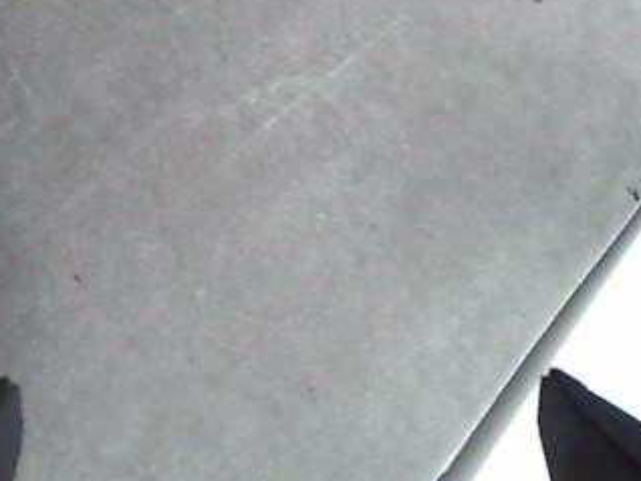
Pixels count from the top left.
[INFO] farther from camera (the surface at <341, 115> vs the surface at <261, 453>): The surface at <341, 115>.
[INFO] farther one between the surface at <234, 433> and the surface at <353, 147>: The surface at <353, 147>.
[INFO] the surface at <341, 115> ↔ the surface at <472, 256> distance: 83 millimetres.
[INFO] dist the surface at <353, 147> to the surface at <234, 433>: 129 millimetres.
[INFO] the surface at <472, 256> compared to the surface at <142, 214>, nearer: The surface at <142, 214>.
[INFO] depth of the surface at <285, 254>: 353 millimetres.
